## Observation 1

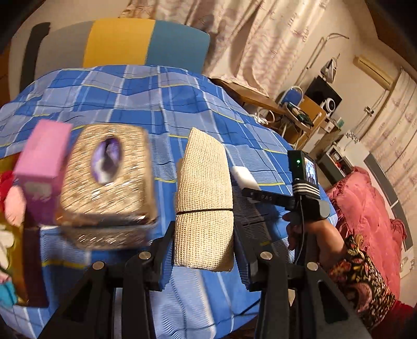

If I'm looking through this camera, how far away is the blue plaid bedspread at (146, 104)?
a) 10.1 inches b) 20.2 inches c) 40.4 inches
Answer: b) 20.2 inches
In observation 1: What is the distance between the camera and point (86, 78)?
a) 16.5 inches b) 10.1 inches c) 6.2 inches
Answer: a) 16.5 inches
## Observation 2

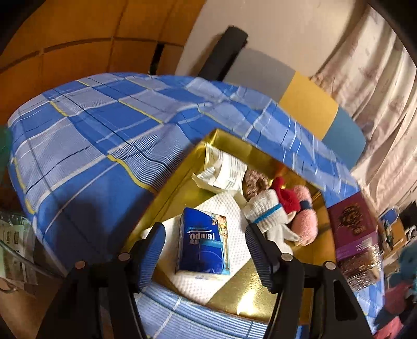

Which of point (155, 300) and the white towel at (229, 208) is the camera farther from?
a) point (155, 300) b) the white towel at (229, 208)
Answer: b) the white towel at (229, 208)
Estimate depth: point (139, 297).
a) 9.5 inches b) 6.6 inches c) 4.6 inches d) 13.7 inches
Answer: c) 4.6 inches
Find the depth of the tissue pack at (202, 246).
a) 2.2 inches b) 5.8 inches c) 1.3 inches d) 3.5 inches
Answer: b) 5.8 inches
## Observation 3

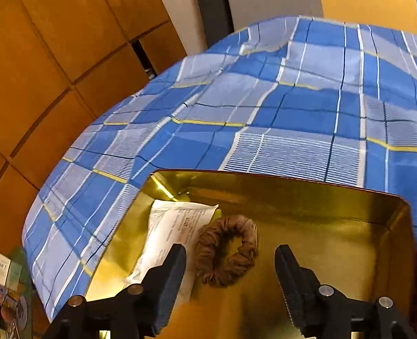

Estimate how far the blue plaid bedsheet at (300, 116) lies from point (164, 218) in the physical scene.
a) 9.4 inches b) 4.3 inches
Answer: a) 9.4 inches
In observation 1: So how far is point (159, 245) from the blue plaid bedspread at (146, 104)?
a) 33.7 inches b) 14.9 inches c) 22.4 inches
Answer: c) 22.4 inches
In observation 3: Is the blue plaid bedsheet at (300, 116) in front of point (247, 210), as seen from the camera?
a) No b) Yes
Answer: a) No
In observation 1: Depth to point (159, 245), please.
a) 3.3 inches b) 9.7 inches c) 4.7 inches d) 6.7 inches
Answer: a) 3.3 inches
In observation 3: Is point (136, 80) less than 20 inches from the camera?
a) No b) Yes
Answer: a) No
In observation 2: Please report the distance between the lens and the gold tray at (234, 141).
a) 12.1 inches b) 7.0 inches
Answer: a) 12.1 inches
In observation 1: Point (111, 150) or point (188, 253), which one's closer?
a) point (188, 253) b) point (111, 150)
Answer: a) point (188, 253)
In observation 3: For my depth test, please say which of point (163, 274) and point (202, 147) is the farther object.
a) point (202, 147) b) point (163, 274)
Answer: a) point (202, 147)
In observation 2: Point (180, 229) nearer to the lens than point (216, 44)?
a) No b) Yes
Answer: b) Yes
